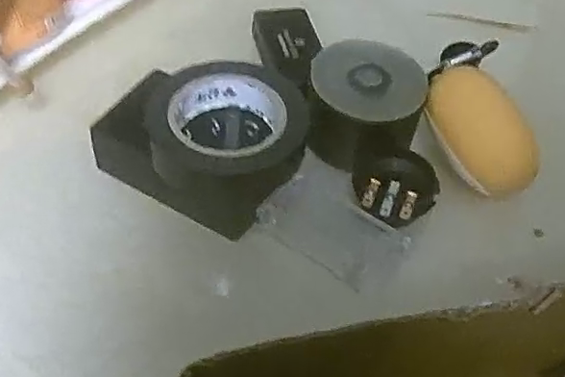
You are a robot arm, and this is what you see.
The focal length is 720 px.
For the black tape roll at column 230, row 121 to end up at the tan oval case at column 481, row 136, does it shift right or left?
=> right
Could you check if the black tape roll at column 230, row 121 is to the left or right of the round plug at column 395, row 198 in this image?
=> left
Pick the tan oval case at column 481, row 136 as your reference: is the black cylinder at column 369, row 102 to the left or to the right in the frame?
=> left
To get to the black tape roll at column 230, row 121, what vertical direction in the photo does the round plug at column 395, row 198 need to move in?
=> up
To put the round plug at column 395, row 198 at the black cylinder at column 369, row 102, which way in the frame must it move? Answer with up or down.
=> up
